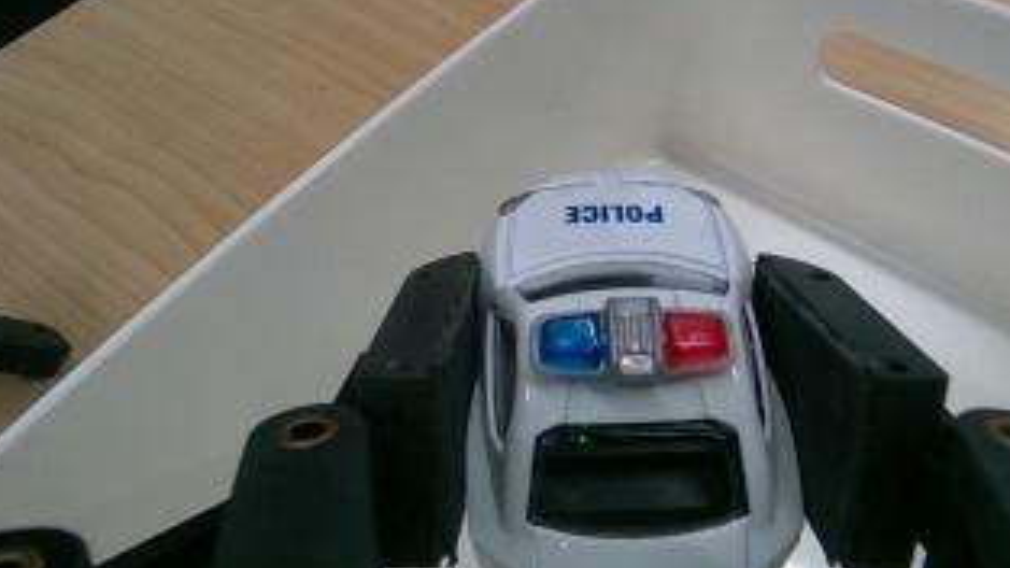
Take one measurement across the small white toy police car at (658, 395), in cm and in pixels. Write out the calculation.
Real size ≈ 3.7 cm
Edge pixels: (477, 403), (776, 390)
Size in pixels = √((776 - 477)² + (403 - 390)²) = 299 px
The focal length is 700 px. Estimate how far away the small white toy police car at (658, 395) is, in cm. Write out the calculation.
Distance = focal length × real size / size in pixels = 700 × 3.7 / 299 = 8.7 cm
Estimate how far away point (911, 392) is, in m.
0.07
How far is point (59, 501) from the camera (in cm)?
15.1
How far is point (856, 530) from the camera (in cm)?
7.5
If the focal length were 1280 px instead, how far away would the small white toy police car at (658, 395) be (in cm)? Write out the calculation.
Distance = focal length × real size / size in pixels = 1280 × 3.7 / 299 = 15.8 cm
